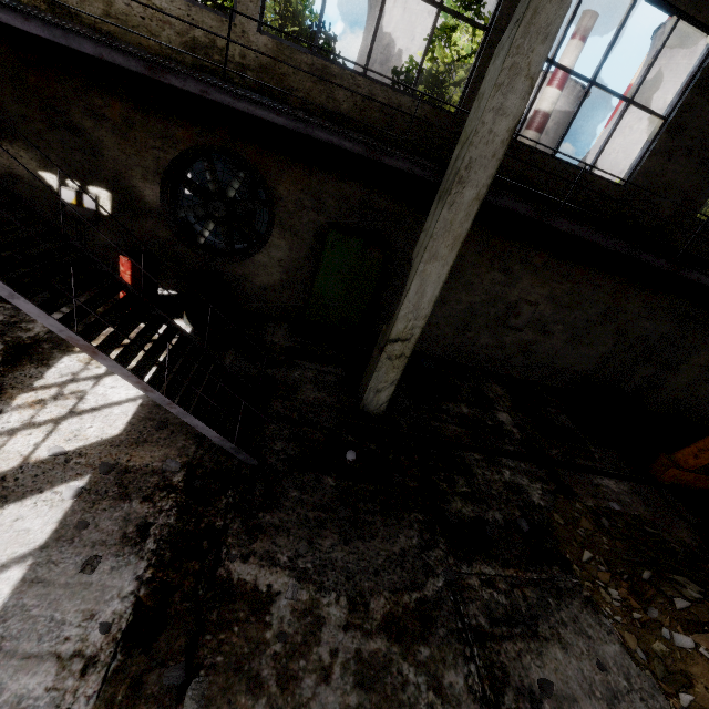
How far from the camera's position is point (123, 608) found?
305 centimetres

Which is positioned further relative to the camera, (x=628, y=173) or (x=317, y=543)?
(x=628, y=173)

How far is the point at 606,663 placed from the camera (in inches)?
157

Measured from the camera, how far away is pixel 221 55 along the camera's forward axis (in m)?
5.96

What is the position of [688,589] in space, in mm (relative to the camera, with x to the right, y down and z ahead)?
(4354, 3069, 4621)

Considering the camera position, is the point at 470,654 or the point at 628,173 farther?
the point at 628,173

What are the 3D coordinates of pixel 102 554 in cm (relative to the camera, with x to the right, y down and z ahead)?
(-237, 188, 333)

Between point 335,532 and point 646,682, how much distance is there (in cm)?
379

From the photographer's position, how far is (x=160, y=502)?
3.91 meters

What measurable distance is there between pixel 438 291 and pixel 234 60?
5.27 metres

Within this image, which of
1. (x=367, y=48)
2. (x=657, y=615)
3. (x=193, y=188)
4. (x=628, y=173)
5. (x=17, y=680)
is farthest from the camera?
(x=367, y=48)

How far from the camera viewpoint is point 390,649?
342 centimetres

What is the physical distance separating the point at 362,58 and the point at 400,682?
82.8 metres

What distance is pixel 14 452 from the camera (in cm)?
387

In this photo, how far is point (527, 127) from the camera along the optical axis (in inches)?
2894

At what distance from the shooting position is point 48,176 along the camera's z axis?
21.9ft

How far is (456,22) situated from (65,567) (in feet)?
61.2

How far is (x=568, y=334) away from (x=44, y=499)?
1075 centimetres

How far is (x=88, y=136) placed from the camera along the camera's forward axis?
639 cm

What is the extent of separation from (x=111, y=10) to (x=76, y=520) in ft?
24.4

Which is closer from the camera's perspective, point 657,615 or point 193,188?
point 657,615

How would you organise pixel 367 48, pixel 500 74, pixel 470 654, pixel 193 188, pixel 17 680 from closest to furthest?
pixel 17 680 < pixel 470 654 < pixel 500 74 < pixel 193 188 < pixel 367 48

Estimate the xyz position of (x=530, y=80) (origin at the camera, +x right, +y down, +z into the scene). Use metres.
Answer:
(1.98, -3.09, 4.00)
